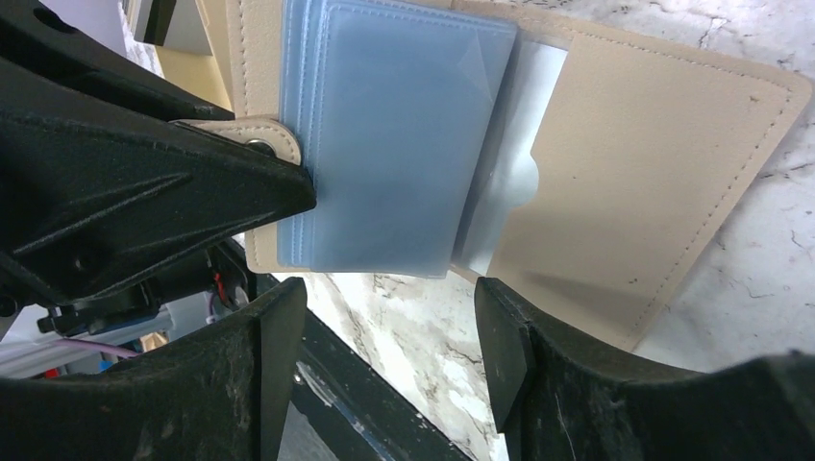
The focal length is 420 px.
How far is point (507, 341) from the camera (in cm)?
10.6
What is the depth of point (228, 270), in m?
0.43
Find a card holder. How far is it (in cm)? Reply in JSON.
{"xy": [394, 64], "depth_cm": 11.4}
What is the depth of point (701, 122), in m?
0.11
